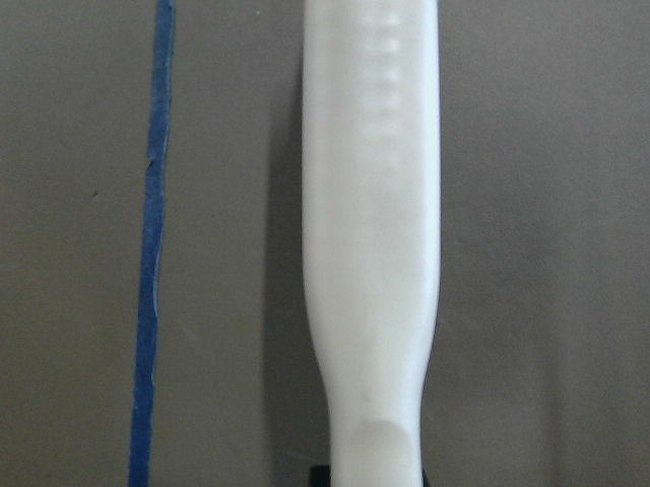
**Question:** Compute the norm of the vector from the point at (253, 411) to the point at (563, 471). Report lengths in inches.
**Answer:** ~5.4 inches

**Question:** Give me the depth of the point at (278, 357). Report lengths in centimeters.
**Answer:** ~21.1 centimeters

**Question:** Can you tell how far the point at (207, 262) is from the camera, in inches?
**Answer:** ~8.4 inches

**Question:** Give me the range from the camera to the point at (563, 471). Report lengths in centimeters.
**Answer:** ~20.1 centimeters

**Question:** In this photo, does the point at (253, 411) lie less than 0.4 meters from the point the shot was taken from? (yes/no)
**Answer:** yes

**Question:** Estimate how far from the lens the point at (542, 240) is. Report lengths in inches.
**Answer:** ~8.0 inches

